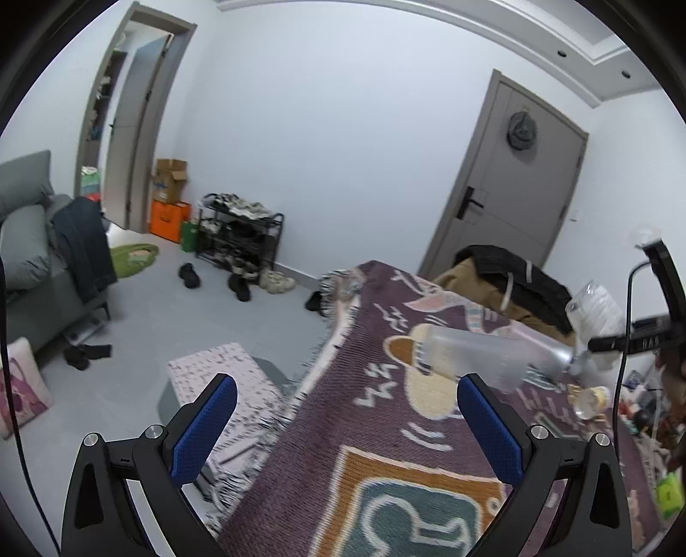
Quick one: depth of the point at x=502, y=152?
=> 132 cm from the camera.
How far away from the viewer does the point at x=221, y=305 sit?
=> The point at x=221, y=305 sits about 150 cm away.
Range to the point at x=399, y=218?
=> Looks like 168 cm.
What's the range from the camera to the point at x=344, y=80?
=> It's about 133 cm away.
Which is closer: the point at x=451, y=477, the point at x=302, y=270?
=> It looks like the point at x=451, y=477 is nearer.
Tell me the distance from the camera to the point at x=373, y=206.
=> That's 168 cm.
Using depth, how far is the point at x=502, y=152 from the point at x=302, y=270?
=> My estimate is 168 cm.
